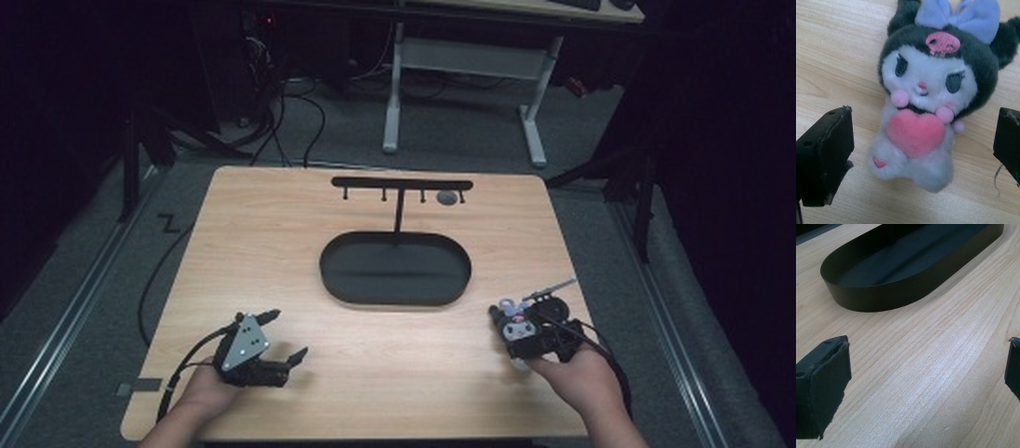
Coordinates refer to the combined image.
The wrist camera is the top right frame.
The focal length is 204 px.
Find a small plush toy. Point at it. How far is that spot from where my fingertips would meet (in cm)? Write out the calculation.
Where the fingertips would meet: pixel (922, 123), depth: about 11.2 cm
Small plush toy: pixel (924, 106), depth: about 11.3 cm
Ahead = object depth - fingertip depth = 11.3 - 11.2 = 0.1 cm
Right of the fingertips: about 0.1 cm
Down from the fingertips: about -0.9 cm
Straight-line distance = sqrt(ahead^2 + right^2 + down^2) = sqrt(0.1^2 + 0.1^2 + (-0.9)^2) = 0.9 cm
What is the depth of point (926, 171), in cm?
11.1
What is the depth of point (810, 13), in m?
0.15
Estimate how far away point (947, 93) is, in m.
0.11
